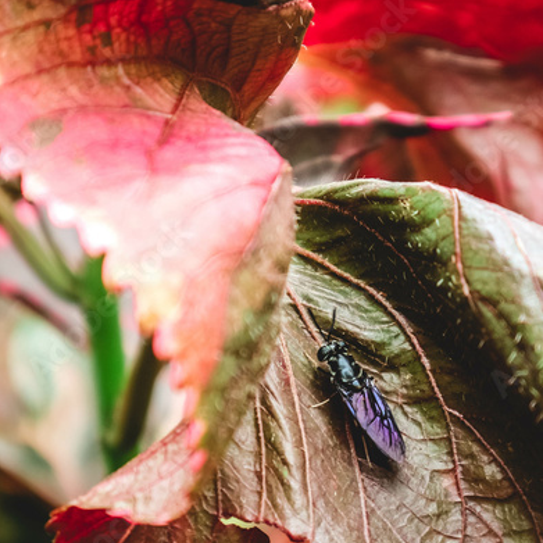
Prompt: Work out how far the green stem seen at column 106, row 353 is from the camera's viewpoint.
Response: The depth is 207 millimeters.

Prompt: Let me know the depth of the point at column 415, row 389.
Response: About 156 millimeters from the camera.

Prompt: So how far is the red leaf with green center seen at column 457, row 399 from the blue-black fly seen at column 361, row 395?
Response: Looks like 11 millimeters.

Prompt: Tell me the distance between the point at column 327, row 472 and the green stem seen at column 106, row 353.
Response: The distance is about 69 millimeters.

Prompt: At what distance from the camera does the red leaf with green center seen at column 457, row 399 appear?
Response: 155 millimeters.

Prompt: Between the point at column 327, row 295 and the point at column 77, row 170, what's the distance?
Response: It's about 38 millimeters.

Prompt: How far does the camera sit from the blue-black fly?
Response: 154 millimeters, roughly.

